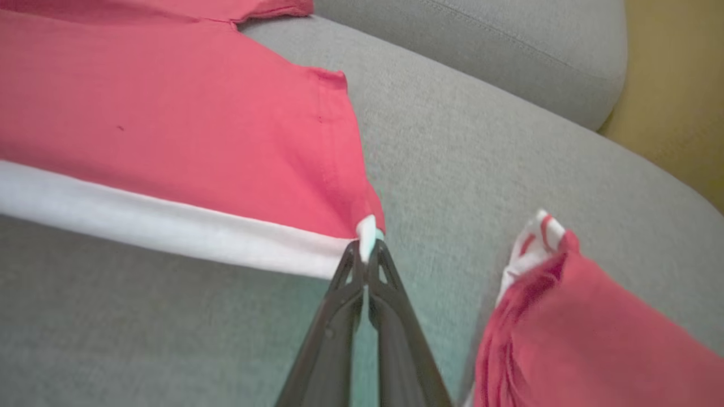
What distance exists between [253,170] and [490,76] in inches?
13.90

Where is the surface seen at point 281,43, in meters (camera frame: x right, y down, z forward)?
(-0.065, -0.148, 0.223)

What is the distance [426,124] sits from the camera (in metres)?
0.21

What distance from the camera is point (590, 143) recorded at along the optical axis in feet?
0.84

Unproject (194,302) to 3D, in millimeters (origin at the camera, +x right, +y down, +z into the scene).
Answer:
(-80, 36, 131)

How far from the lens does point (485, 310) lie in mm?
158

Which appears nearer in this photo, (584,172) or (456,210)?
(456,210)

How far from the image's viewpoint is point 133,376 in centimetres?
11.7

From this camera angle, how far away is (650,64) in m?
0.37

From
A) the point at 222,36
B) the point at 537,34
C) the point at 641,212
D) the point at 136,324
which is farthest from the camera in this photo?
the point at 537,34

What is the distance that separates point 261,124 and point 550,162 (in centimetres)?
22.5

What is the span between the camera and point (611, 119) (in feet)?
1.32

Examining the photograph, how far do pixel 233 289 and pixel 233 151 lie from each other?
0.07m

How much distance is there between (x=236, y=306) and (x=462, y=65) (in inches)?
15.32

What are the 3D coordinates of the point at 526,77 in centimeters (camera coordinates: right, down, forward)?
(21.2, -19.2, 35.4)

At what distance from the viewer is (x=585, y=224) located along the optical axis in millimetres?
206

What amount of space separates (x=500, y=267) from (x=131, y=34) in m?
0.29

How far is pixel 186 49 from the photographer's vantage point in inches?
7.19

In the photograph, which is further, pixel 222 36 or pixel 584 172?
pixel 584 172

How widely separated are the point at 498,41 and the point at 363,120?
0.893 ft

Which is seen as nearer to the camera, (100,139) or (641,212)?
(100,139)

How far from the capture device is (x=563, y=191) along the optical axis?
216 mm

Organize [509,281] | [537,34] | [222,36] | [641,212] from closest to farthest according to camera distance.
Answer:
1. [509,281]
2. [222,36]
3. [641,212]
4. [537,34]
